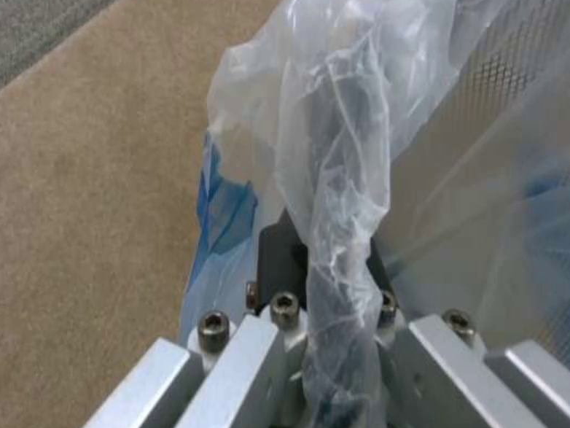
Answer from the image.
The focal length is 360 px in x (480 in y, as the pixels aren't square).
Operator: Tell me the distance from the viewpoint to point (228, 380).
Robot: Somewhere near 75mm.
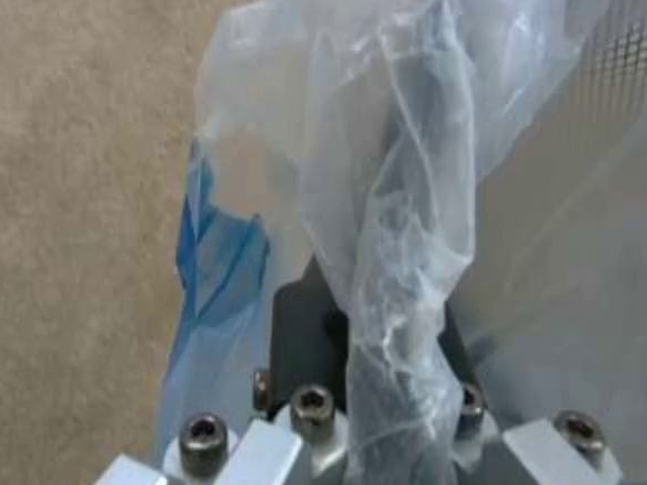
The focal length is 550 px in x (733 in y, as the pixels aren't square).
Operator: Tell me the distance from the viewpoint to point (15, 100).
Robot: Somewhere near 455mm.
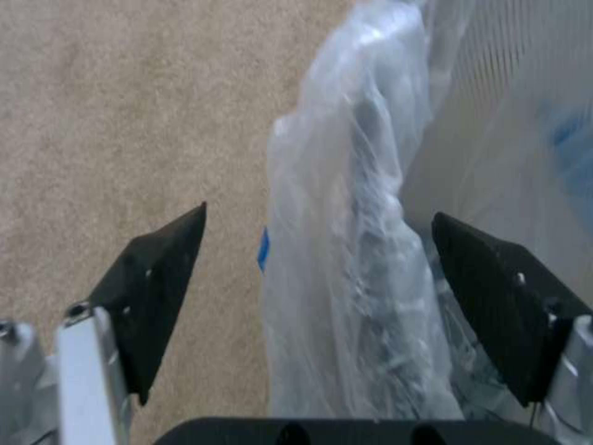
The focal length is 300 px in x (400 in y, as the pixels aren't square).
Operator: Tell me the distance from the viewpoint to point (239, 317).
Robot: Somewhere near 310mm.
